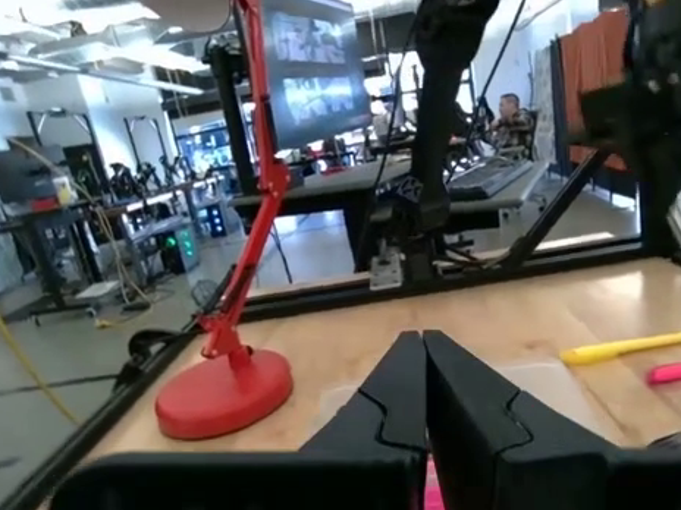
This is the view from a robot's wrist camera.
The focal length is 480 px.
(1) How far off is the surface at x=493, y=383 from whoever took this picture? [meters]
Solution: 0.08
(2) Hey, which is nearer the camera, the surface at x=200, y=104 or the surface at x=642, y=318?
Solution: surface at x=642, y=318
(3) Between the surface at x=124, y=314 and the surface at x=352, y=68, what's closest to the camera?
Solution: surface at x=352, y=68
